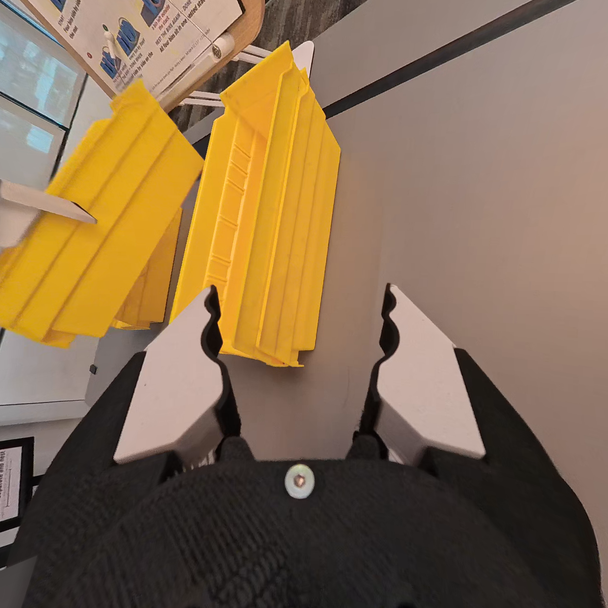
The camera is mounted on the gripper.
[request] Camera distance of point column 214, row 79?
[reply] Its depth is about 248.6 cm.
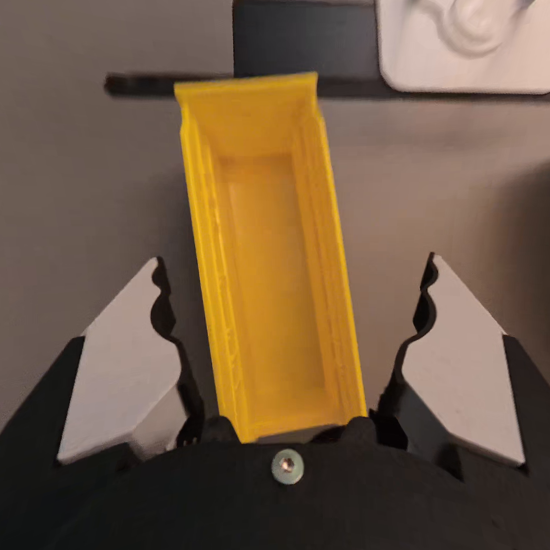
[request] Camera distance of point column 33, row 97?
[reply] Its depth is about 31.1 cm.
